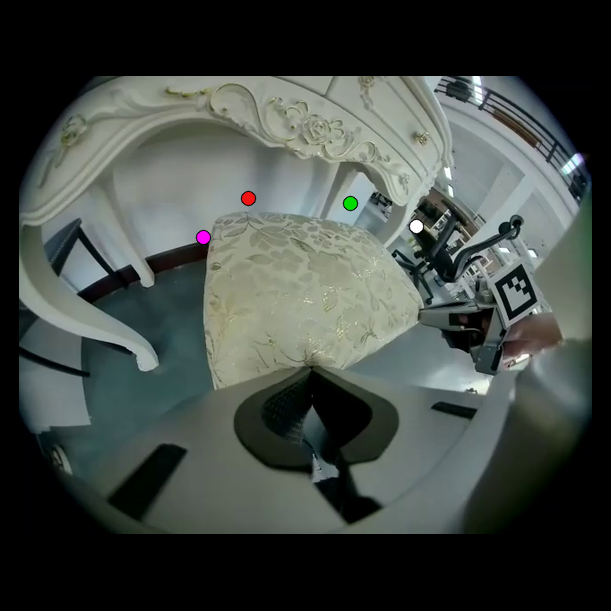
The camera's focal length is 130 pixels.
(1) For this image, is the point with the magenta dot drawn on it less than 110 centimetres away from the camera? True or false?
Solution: True.
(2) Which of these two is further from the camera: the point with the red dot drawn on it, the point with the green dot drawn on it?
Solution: point with the green dot drawn on it
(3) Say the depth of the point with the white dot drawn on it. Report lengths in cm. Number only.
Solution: 82.2
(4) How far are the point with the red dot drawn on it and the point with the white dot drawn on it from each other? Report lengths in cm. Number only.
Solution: 119.3
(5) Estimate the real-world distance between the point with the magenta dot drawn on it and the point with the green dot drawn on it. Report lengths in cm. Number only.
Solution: 88.6
